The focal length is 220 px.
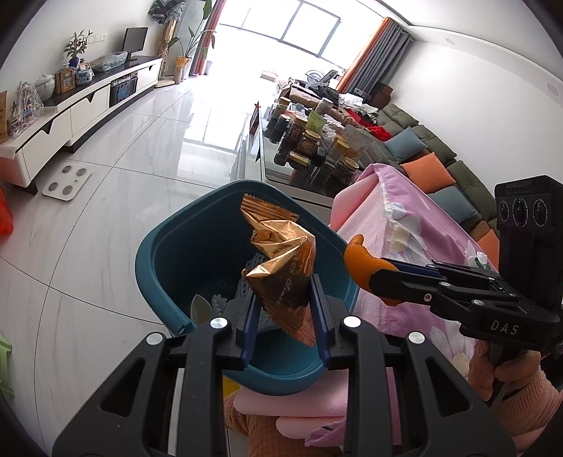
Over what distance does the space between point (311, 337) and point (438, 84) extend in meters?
3.401

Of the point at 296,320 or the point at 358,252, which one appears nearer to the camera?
the point at 296,320

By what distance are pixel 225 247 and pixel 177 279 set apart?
82 mm

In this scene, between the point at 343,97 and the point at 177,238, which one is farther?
the point at 343,97

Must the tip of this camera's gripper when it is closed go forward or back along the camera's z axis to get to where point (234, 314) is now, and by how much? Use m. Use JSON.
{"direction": "back", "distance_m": 0.040}

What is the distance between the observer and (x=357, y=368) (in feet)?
0.188

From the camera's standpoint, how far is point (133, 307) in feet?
2.044

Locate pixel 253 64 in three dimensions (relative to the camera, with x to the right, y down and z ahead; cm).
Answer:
(-66.4, -334.2, 353.4)

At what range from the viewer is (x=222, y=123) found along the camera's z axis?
187.3cm

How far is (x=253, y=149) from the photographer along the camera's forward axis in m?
1.159

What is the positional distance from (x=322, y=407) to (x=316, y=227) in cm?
20.5

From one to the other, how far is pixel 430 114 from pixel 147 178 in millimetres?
3110

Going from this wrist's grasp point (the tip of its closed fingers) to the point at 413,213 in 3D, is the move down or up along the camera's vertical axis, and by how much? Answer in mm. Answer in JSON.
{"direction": "up", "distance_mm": 53}

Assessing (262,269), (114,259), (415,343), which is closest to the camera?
(415,343)

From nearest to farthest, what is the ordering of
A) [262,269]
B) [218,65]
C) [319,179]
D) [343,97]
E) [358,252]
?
[262,269] → [358,252] → [319,179] → [343,97] → [218,65]

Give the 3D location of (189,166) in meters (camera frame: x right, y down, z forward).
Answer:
(-0.626, -0.389, 1.287)

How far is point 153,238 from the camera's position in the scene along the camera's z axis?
16.0 centimetres

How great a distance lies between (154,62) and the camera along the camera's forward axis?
58.86 inches

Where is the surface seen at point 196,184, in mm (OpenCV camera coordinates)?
(-528, -245, 1204)

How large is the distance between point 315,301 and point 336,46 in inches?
205.55

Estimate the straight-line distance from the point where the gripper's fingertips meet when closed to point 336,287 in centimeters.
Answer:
13.9

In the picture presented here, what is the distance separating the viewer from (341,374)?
0.158 metres

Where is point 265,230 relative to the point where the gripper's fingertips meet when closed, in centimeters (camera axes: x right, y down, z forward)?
(-1.2, -3.2, 0.1)

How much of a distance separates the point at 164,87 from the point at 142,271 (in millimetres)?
2929

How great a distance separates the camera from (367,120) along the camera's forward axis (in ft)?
7.925

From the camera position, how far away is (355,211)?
19.05 inches

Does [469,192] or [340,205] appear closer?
[340,205]
